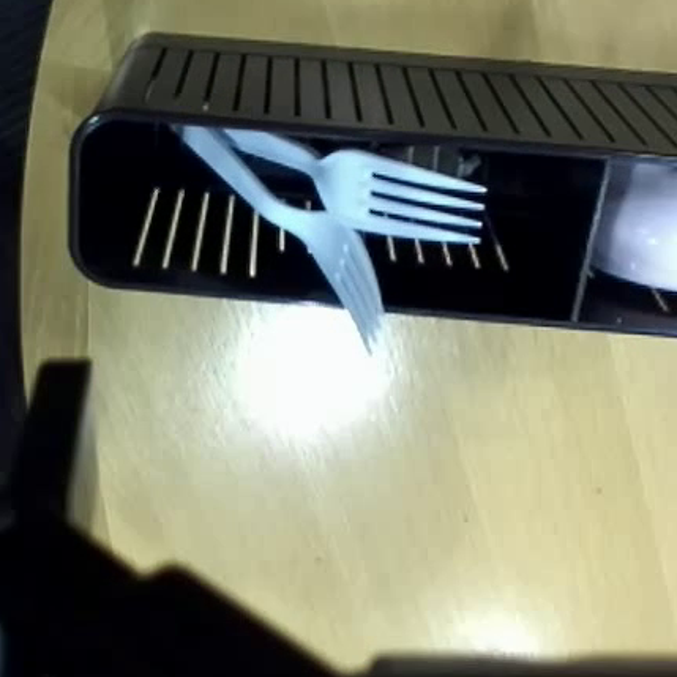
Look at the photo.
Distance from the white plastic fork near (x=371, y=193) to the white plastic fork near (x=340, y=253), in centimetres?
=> approx. 2.3 centimetres
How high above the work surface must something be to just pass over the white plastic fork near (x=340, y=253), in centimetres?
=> approx. 13.7 centimetres
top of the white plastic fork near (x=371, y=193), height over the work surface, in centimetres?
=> approx. 11.9 centimetres
